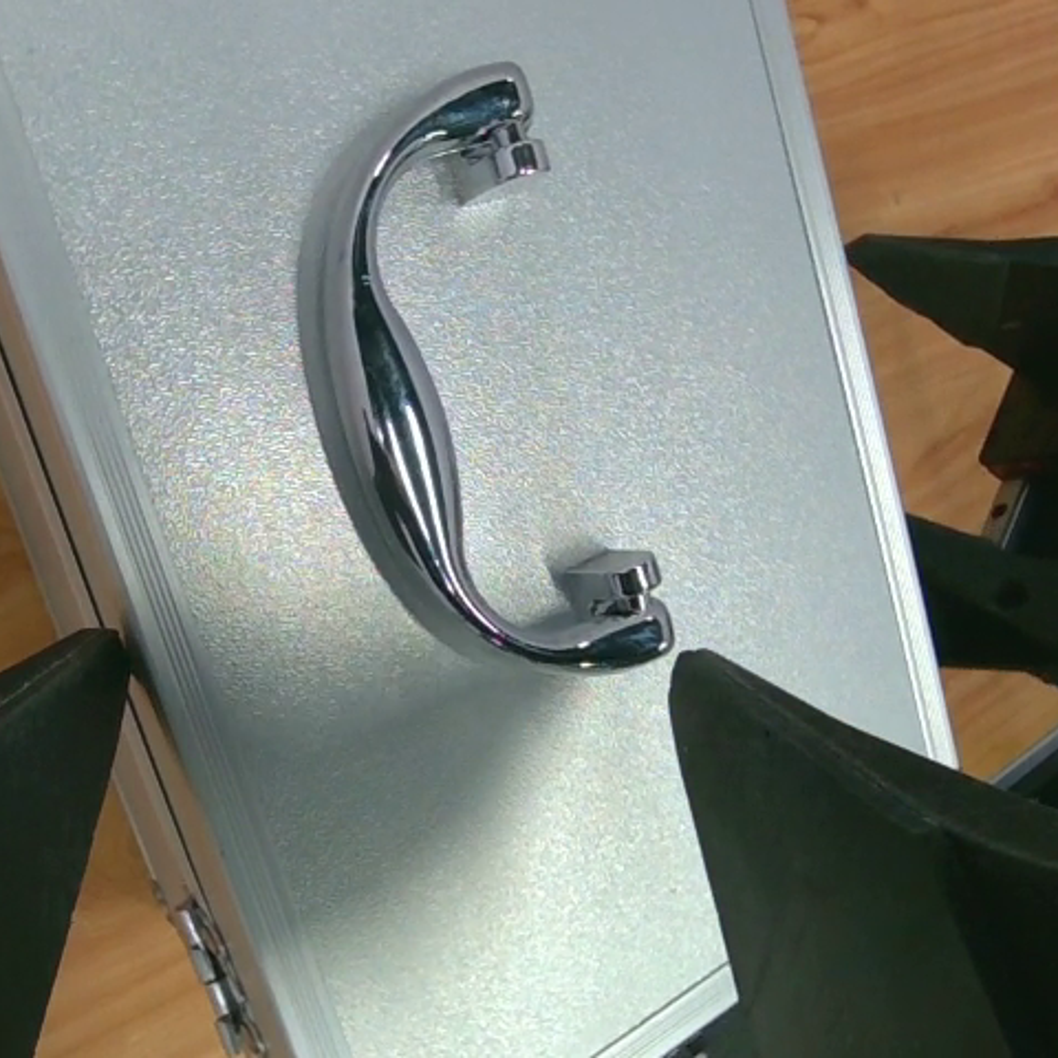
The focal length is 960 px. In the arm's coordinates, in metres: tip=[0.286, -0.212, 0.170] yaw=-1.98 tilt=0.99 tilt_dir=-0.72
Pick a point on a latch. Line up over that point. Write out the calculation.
Latch: at (221, 986)
Going straight down, the gripper lands at: (382, 655)
Offset right in the image: about -0.017 m
Offset up in the image: about -0.061 m
Image right, in the arm's axes = (cos(yaw), sin(yaw)) = (cos(-1.98), sin(-1.98)) = (-0.398, -0.917)
Image up, in the arm's axes = (-sin(yaw), cos(yaw)) = (0.917, -0.398)
Move = offset right * image right + offset up * image up = -0.017 * (-0.398, -0.917) + (-0.061) * (0.917, -0.398) = (-0.049, 0.040) m
Goal = tip + move = (0.286, -0.212) + (-0.049, 0.040) = (0.237, -0.172) m
Length of the move = sqrt((-0.049)^2 + 0.040^2) = 0.063 m
Lined up before the move (within 0.02 m)? 0.063 >= 0.02, so no
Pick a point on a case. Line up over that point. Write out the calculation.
Case: at (177, 164)
Going straight down, the gripper lands at: (382, 655)
Offset right in the image: about -0.036 m
Offset up in the image: about 0.072 m
Image right, in the arm's axes = (cos(yaw), sin(yaw)) = (cos(-1.98), sin(-1.98)) = (-0.398, -0.917)
Image up, in the arm's axes = (-sin(yaw), cos(yaw)) = (0.917, -0.398)
Move = offset right * image right + offset up * image up = -0.036 * (-0.398, -0.917) + 0.072 * (0.917, -0.398) = (0.080, 0.004) m
Goal = tip + move = (0.286, -0.212) + (0.080, 0.004) = (0.366, -0.208) m
Length of the move = sqrt(0.080^2 + 0.004^2) = 0.080 m
Lined up before the move (within 0.02 m)? 0.080 >= 0.02, so no
